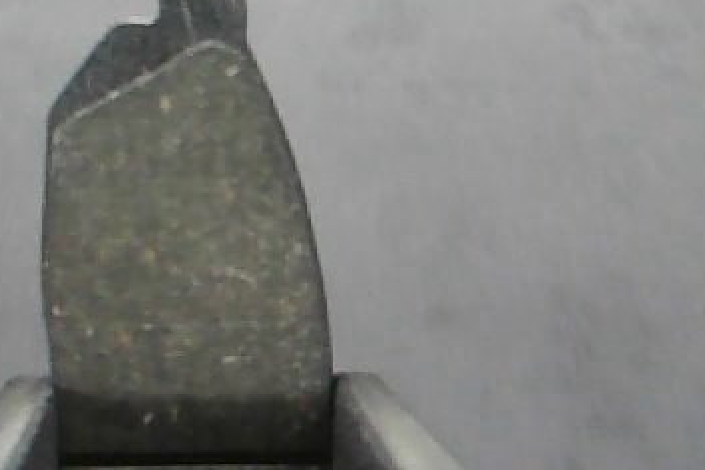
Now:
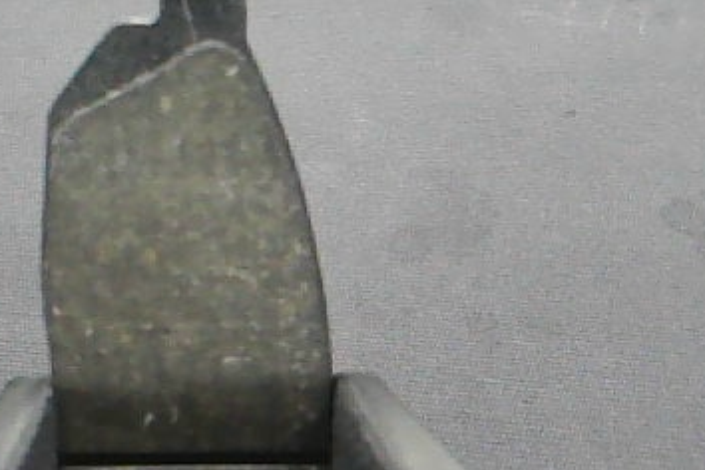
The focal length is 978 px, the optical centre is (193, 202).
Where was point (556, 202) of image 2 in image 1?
[475, 8]
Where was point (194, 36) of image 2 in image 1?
moved
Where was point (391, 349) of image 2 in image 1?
[345, 104]
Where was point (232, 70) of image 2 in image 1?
moved
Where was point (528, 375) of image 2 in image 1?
[448, 114]
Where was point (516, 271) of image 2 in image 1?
[442, 52]
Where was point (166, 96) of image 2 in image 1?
moved
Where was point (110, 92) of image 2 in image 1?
moved
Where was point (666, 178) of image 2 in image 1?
out of view
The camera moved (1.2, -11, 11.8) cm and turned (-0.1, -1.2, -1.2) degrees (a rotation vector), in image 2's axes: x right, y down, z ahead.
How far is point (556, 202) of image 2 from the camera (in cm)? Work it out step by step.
Same point in image 1: (475, 8)
Lens distortion: small
Corrected for the turn = (475, 8) rotated by (0.1, 1.2, 1.2) degrees = (501, 11)
Parallax in y = 11 - 202 = -191 px
Pixels from centre = 11 - 202 = -191 px
Depth = (focal length × move down - pixels from centre × move ahead) / parallax = (978 × (-11) - (-191) × 11.8) / (-191) = (-10758 - (-2253.8)) / (-191) = -8504.2 / (-191) = 44.5 cm
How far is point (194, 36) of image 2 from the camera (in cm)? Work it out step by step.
Same point in image 1: it moved, so can't triangulate
Estimated depth ≈ 12.9 cm
